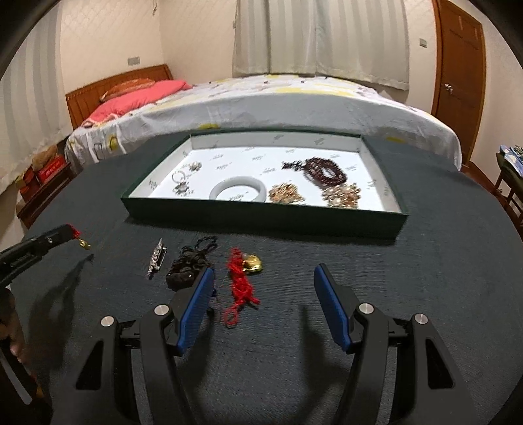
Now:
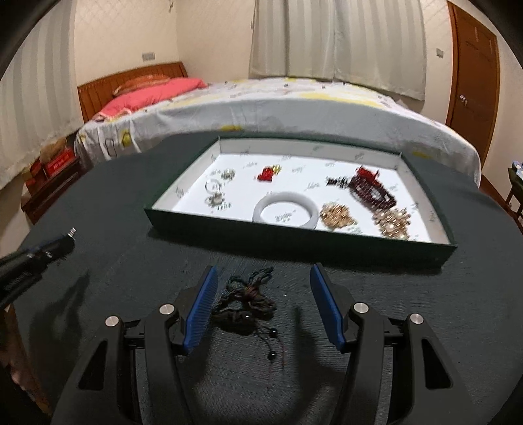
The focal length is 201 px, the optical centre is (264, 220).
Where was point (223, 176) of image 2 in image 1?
[191, 168]
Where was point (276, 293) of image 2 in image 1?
[219, 260]
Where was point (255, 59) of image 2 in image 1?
[238, 58]
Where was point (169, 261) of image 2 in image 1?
[139, 239]
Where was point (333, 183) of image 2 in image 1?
[288, 167]
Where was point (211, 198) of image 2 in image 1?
[177, 187]
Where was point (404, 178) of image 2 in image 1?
[364, 158]
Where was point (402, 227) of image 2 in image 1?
[351, 201]
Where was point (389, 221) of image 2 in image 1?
[336, 196]
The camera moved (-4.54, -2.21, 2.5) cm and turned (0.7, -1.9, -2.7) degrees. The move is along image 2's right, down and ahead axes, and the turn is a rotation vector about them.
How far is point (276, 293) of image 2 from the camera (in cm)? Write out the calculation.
Same point in image 1: (219, 260)
Lens distortion: small
Corrected for the turn = (219, 260) rotated by (-0.7, 1.9, 2.7) degrees = (224, 260)
Parallax in x = 224 − 276 = -52 px
Pixels from centre = 224 − 264 = -40 px
Depth = (focal length × move right − pixels from centre × move ahead) / parallax = (201 × (-4.54) − (-40) × 2.5) / (-52) = (-912.54 − (-100)) / (-52) = -812.54 / (-52) = 15.6 cm
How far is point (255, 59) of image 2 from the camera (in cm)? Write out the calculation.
Same point in image 1: (238, 58)
Lens distortion: too large to triangulate
Estimated depth ≈ 146.2 cm
